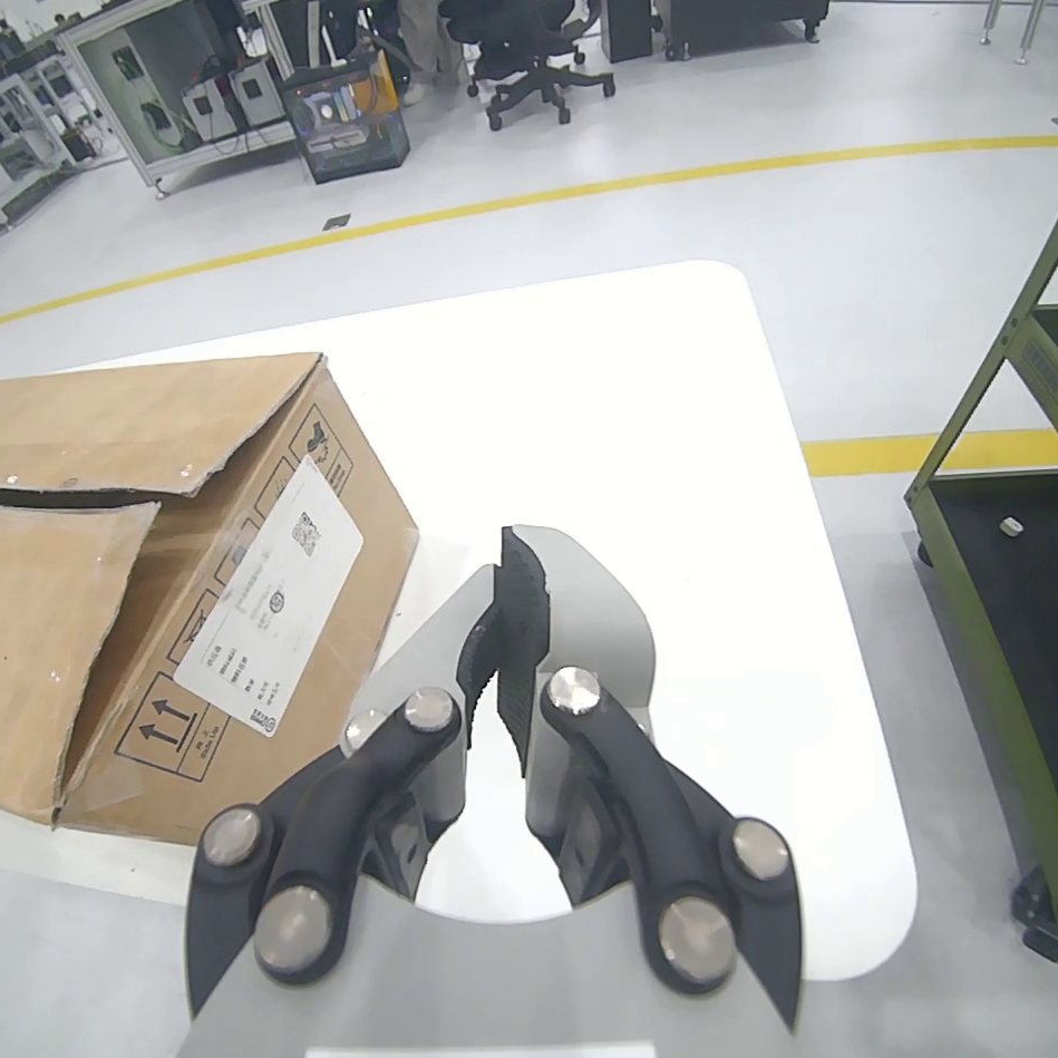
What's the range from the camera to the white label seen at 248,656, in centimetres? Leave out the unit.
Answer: 26.4
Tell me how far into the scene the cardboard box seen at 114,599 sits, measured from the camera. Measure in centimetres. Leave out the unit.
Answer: 20.8
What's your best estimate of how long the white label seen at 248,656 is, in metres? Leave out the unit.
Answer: 0.129
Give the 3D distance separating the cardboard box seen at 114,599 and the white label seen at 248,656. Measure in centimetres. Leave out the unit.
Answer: 7.0
